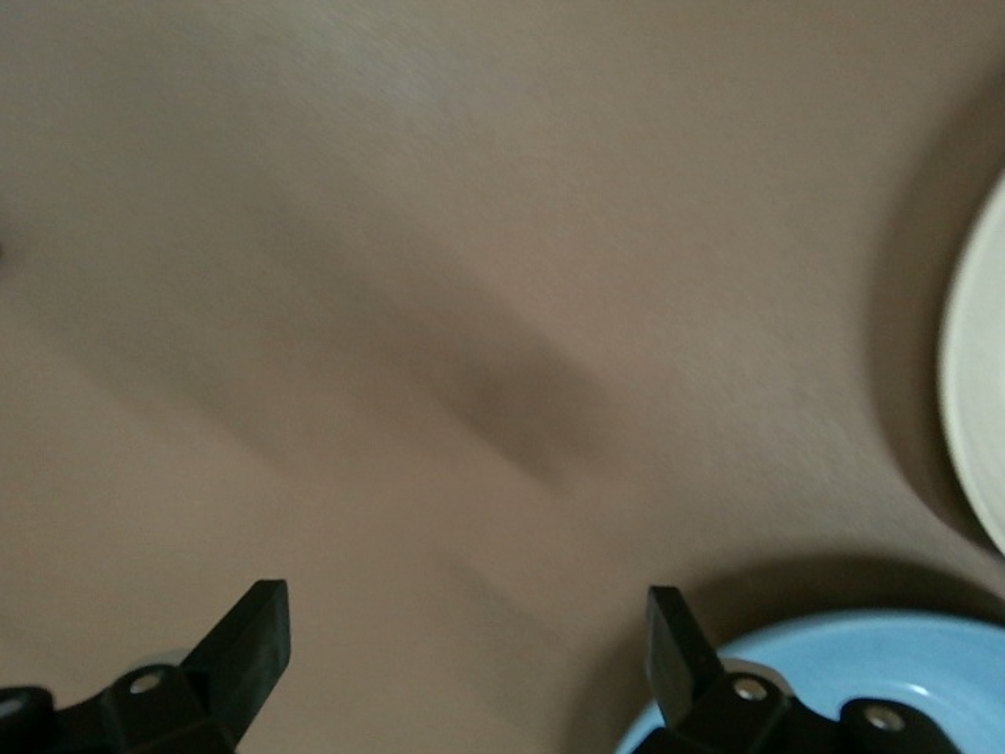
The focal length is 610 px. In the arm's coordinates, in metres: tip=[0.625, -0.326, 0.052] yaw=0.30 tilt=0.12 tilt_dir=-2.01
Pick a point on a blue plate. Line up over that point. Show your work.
Blue plate: pixel (936, 663)
Going straight down, the gripper lands at: (492, 525)
Gap right in the picture ≈ 0.156 m
Gap up in the picture ≈ -0.047 m
Picture right, in the arm's axes = (cos(yaw), sin(yaw)) = (cos(0.30), sin(0.30)) = (0.955, 0.296)
Picture up, in the arm's axes = (-sin(yaw), cos(yaw)) = (-0.296, 0.955)
Move = gap right × picture right + gap up × picture up = 0.156 × (0.955, 0.296) + (-0.047) × (-0.296, 0.955) = (0.163, 0.001) m
Goal = tip + move = (0.625, -0.326) + (0.163, 0.001) = (0.788, -0.325) m
Distance to move = √(0.163² + 0.001²) = 0.163 m
Lined up before moving (within 0.02 m)? 0.163 ≥ 0.02, so no
